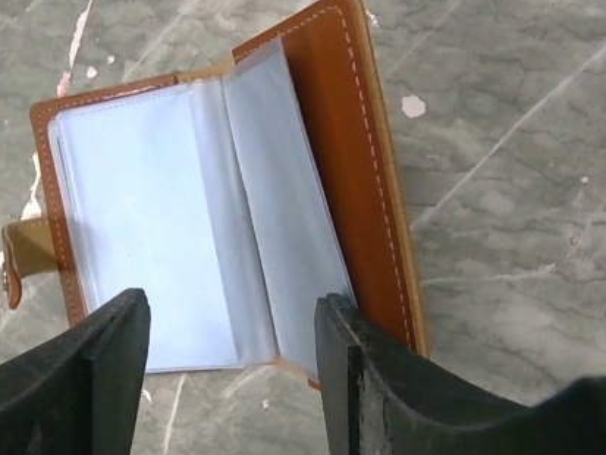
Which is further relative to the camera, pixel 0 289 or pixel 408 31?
pixel 0 289

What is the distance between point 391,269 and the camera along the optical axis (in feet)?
0.419

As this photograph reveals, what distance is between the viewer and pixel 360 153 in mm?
125

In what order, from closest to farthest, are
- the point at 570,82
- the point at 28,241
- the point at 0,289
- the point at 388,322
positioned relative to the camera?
the point at 388,322
the point at 570,82
the point at 28,241
the point at 0,289

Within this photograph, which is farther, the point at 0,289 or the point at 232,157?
the point at 0,289

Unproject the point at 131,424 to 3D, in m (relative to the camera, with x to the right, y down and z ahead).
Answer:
(-0.038, 0.043, 0.123)

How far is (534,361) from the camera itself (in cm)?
19.0

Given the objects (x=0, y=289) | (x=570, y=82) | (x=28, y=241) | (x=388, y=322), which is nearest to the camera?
(x=388, y=322)

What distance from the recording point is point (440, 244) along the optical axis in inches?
7.46

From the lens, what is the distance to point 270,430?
8.21 inches

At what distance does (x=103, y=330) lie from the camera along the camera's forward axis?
4.36 inches

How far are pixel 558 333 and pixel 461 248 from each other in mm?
40

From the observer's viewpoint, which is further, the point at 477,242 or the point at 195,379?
the point at 195,379

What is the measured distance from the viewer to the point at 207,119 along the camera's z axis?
0.597 feet

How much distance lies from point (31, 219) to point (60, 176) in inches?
0.92

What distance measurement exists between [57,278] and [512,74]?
0.173 metres

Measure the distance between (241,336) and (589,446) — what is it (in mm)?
165

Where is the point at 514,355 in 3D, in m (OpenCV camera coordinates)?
(0.068, 0.041, 0.191)

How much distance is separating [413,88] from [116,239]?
4.35 inches

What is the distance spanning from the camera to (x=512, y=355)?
0.191m

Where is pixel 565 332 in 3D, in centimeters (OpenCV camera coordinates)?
(8.2, 3.3, 18.8)

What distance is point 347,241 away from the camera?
136mm

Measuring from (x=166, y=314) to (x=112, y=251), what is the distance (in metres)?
0.029
